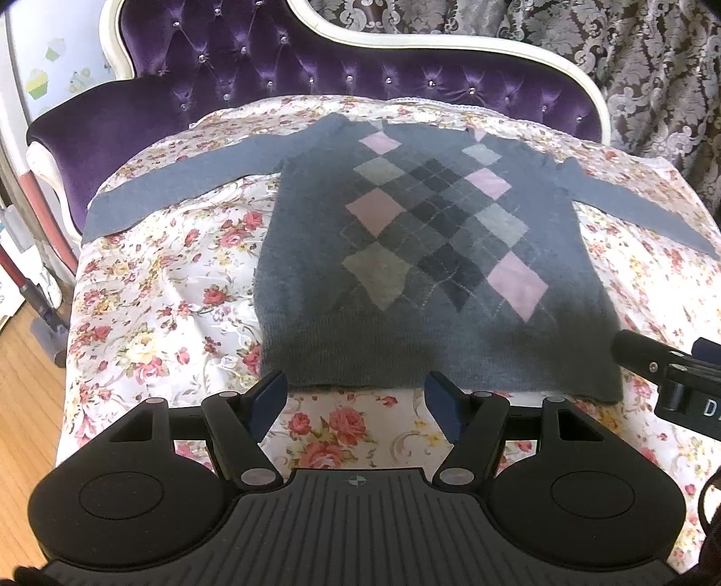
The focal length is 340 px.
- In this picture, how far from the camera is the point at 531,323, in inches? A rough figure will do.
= 9
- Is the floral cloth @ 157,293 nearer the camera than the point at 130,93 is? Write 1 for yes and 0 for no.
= 1
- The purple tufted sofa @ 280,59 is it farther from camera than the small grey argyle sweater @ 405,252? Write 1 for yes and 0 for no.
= 1
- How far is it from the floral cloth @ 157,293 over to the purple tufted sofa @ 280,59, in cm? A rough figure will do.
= 63
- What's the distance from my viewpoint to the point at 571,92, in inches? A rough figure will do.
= 21
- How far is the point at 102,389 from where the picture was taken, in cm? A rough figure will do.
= 18
